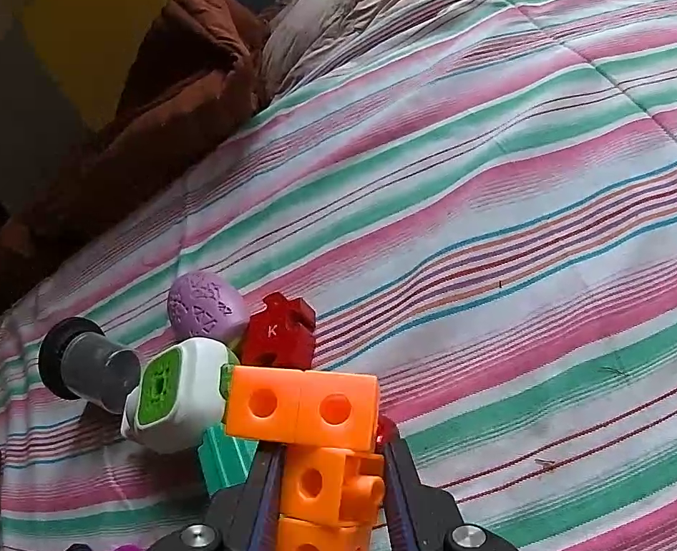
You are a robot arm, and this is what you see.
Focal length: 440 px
> How far is the point at column 669, row 256 from where the picture was taken? No need to be exact.
Maybe 15 cm.
> Quick one: depth of the point at column 149, row 388? No need to be exact.
19 cm from the camera.
> Report the depth value at the point at column 28, row 458. No need to be exact.
27 cm or so.
> closer one? the point at column 252, row 534 / the point at column 585, row 20
The point at column 252, row 534.
> Calculate the distance from the point at column 669, row 256 to the point at column 149, row 388. No need to be exact.
Estimated: 25 cm.
> How long would a straight line from the point at column 44, row 164 to the point at column 28, row 458 be? No need to be exact.
86 cm
> Give me the direct distance from the point at column 585, row 20 to the point at column 252, row 534. No need to be exact.
Around 40 cm, point to point.
> In terms of distance from the camera, does the point at column 44, row 164 exceed the point at column 308, row 240?
yes
